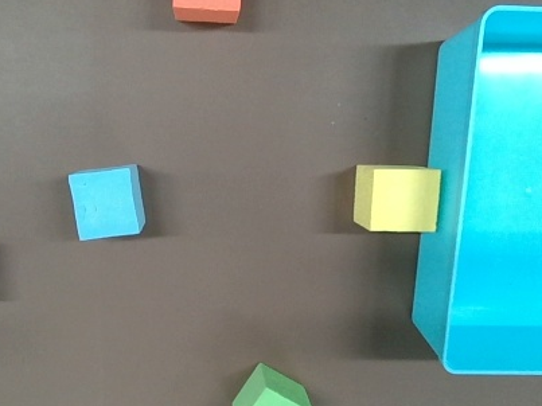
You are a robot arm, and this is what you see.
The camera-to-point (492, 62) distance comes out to 55.9 centimeters.
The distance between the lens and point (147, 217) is 53.7 centimeters.
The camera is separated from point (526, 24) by 49.2 centimeters.
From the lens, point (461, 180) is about 47.5 centimeters away.
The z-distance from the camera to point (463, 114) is 48.3 centimeters.
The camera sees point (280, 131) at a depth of 54.4 centimeters.
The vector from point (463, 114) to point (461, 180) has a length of 5.8 centimeters.
